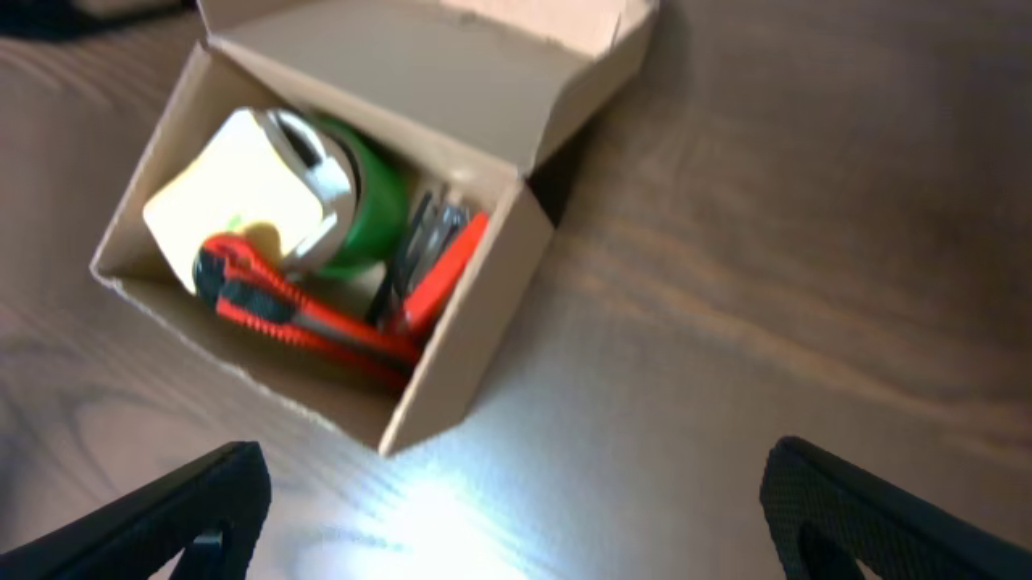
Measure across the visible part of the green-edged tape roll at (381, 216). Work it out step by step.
Real size ≈ 7.7 cm
Edges: (359, 139), (363, 270)
Size in the image = √((363 − 359)² + (270 − 139)²) = 131 px
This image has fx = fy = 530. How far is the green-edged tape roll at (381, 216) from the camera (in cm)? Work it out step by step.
Depth = focal length × real size ÷ size in the image = 530 × 7.7 ÷ 131 = 31.2 cm
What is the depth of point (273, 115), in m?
0.278
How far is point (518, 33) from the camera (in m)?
0.319
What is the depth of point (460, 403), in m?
0.292
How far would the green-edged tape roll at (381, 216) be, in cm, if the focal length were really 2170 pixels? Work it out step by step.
Depth = focal length × real size ÷ size in the image = 2170 × 7.7 ÷ 131 = 127.5 cm
